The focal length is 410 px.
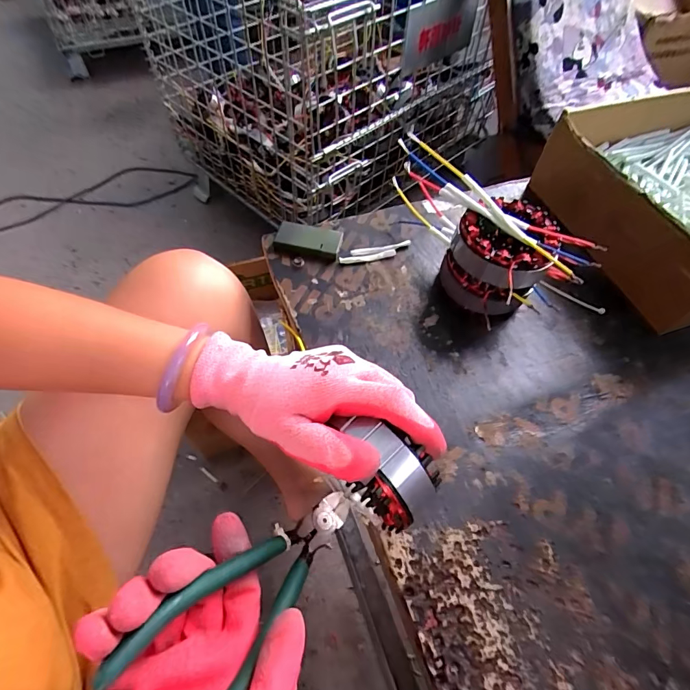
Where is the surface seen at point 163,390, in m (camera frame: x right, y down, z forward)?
(-0.126, 0.031, 0.282)

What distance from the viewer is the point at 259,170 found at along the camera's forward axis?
3.391ft

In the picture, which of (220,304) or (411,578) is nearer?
(411,578)

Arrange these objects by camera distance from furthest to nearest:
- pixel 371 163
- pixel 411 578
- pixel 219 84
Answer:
pixel 219 84
pixel 371 163
pixel 411 578

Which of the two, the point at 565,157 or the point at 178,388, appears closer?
the point at 178,388

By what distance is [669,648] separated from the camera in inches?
10.39

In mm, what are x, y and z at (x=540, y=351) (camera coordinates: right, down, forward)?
(182, 6, 379)

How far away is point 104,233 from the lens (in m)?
1.316

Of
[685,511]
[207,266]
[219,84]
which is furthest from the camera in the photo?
[219,84]

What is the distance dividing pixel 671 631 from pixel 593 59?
1.121 meters

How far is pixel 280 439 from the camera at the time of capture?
0.808 ft

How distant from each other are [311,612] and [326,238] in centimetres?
66.2

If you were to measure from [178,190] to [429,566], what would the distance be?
1.379 metres

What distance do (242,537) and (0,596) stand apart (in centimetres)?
19.3

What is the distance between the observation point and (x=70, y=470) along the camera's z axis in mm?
355

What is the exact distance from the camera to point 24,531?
318mm

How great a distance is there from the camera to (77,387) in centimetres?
29.7

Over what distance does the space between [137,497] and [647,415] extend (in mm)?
463

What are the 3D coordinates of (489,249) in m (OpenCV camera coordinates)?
(0.120, -0.078, 0.336)

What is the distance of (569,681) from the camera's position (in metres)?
0.251

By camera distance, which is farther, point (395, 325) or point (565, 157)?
point (565, 157)

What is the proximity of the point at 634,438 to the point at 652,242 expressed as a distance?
183 mm

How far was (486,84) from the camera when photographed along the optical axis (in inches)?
44.72
